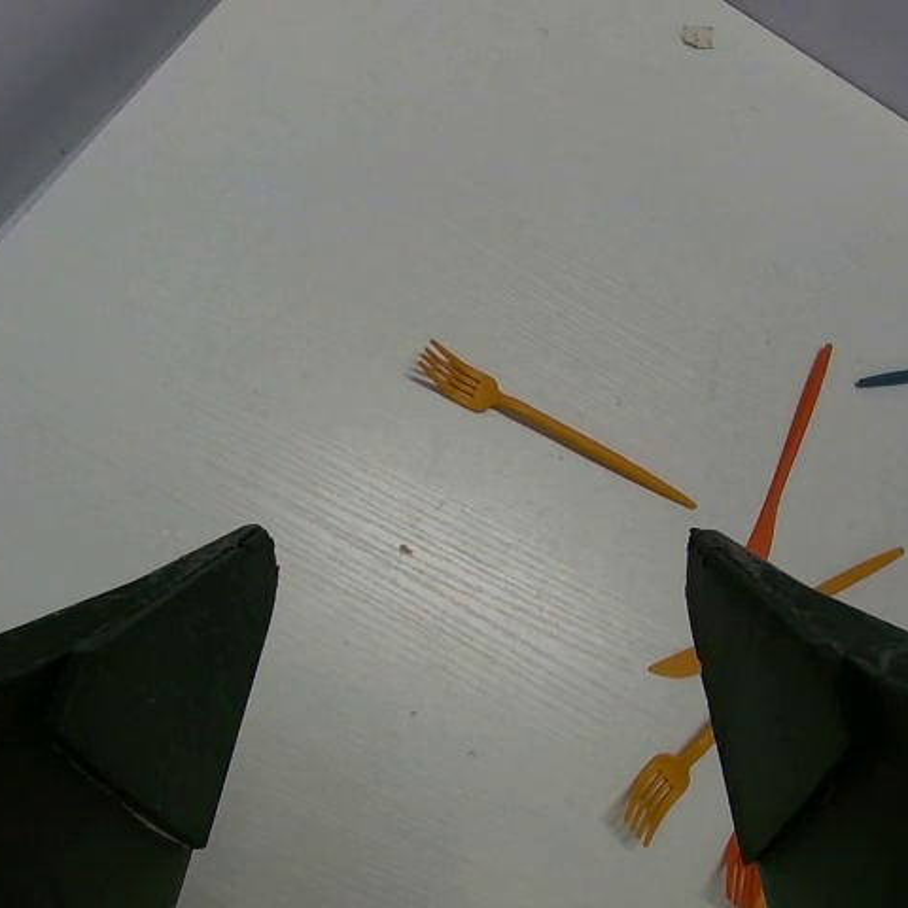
how far till the fingertips are even with the fork at column 473, row 388
(A) 21 cm (B) 10 cm
(A) 21 cm
Is the fork at column 473, row 388 located at the right of the gripper, in this picture?
(A) No (B) Yes
(A) No
